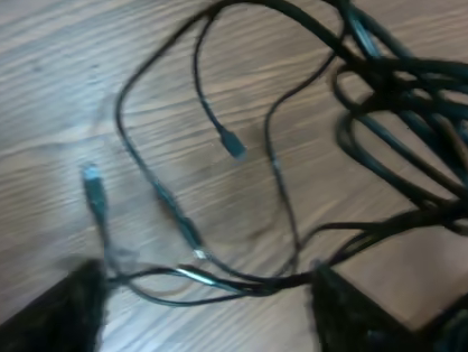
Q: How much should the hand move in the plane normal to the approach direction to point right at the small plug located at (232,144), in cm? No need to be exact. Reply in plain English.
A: It's 2 cm right and 8 cm down in the gripper's frame.
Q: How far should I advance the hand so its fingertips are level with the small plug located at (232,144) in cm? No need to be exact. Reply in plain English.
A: 25 cm ahead.
